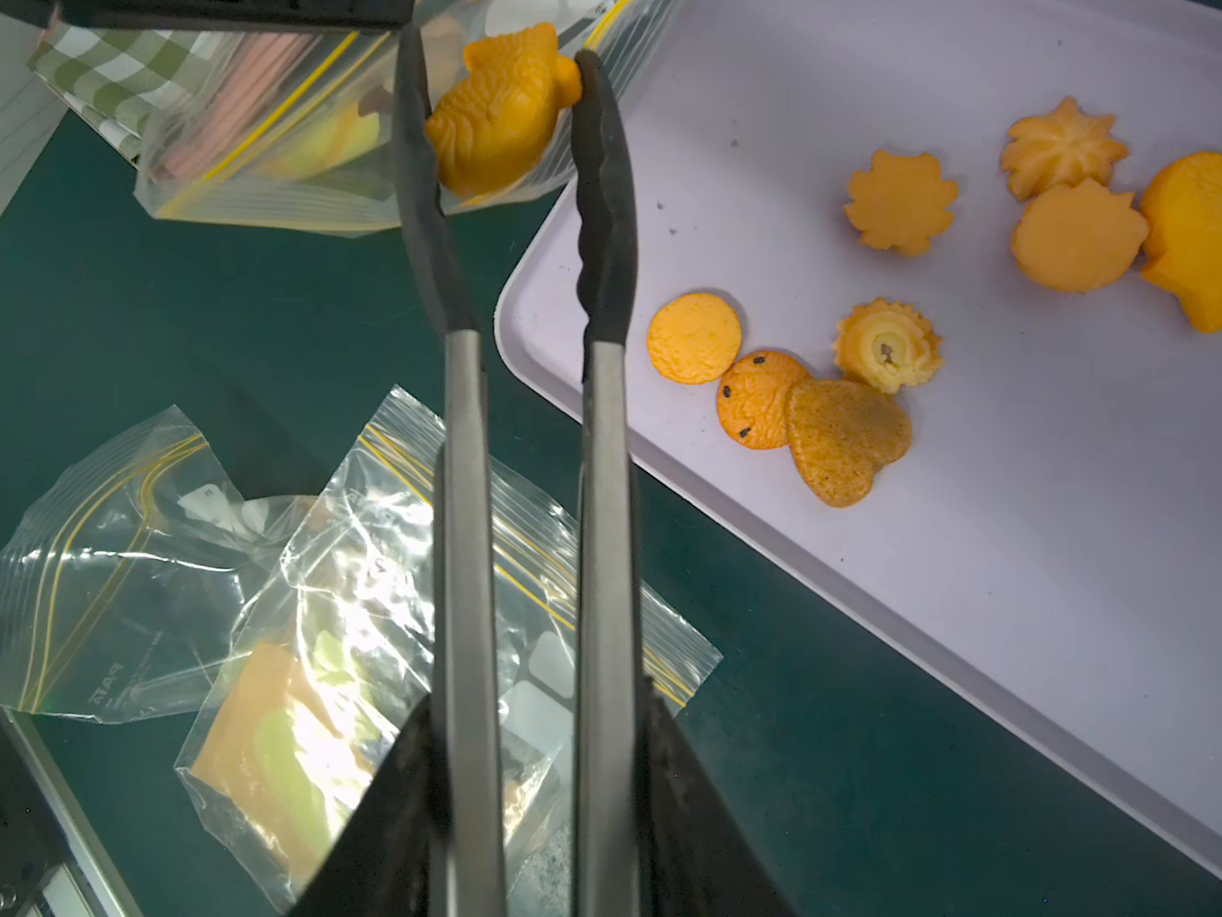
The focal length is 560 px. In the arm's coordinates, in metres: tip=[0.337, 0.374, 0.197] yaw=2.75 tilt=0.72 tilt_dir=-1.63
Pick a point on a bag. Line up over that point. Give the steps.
Bag: at (321, 685)
Spot straight below the gripper: (535, 734)
Gap right in the image ~ -0.146 m
Gap up in the image ~ -0.032 m, ignoring height (the point only appears above the landing spot because of the viewpoint)
Image right, in the arm's axes = (cos(yaw), sin(yaw)) = (cos(2.75), sin(2.75)) = (-0.924, 0.382)
Image up, in the arm's axes = (-sin(yaw), cos(yaw)) = (-0.382, -0.924)
Move = gap right * image right + gap up * image up = -0.146 * (-0.924, 0.382) + (-0.032) * (-0.382, -0.924) = (0.147, -0.026) m
New position = tip + move = (0.337, 0.374) + (0.147, -0.026) = (0.484, 0.348) m
Length of the move = sqrt(0.147**2 + (-0.026)**2) = 0.149 m
Already lined up (within 0.02 m)? 0.149 >= 0.02, so no
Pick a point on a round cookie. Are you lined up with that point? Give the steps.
Round cookie: at (752, 392)
Spot straight below the gripper: (535, 734)
Gap right in the image ~ 0.055 m
Gap up in the image ~ 0.095 m
Image right, in the arm's axes = (cos(yaw), sin(yaw)) = (cos(2.75), sin(2.75)) = (-0.924, 0.382)
Image up, in the arm's axes = (-sin(yaw), cos(yaw)) = (-0.382, -0.924)
Move = gap right * image right + gap up * image up = 0.055 * (-0.924, 0.382) + 0.095 * (-0.382, -0.924) = (-0.087, -0.067) m
New position = tip + move = (0.337, 0.374) + (-0.087, -0.067) = (0.250, 0.307) m
Length of the move = sqrt((-0.087)**2 + (-0.067)**2) = 0.110 m
Lined up (within 0.02 m)? 0.110 >= 0.02, so no
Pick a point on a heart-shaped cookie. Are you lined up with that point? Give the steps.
Heart-shaped cookie: at (851, 433)
Spot straight below the gripper: (535, 734)
Gap right in the image ~ 0.093 m
Gap up in the image ~ 0.074 m
Image right, in the arm's axes = (cos(yaw), sin(yaw)) = (cos(2.75), sin(2.75)) = (-0.924, 0.382)
Image up, in the arm's axes = (-sin(yaw), cos(yaw)) = (-0.382, -0.924)
Move = gap right * image right + gap up * image up = 0.093 * (-0.924, 0.382) + 0.074 * (-0.382, -0.924) = (-0.114, -0.033) m
New position = tip + move = (0.337, 0.374) + (-0.114, -0.033) = (0.223, 0.341) m
Length of the move = sqrt((-0.114)**2 + (-0.033)**2) = 0.119 m
Lined up (within 0.02 m)? 0.119 >= 0.02, so no
